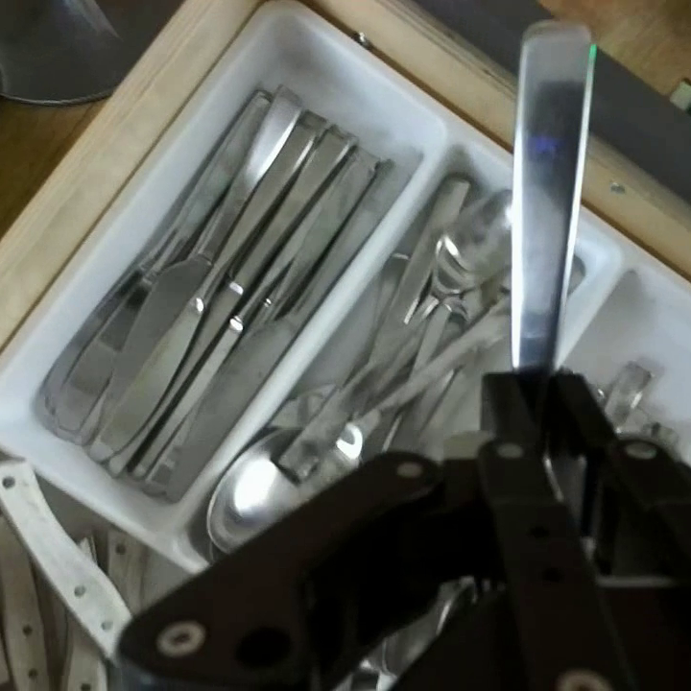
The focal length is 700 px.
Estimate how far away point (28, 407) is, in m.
0.39
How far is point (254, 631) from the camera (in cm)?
8.6
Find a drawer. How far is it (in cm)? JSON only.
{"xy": [685, 310], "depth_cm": 40.4}
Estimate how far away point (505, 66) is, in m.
0.34
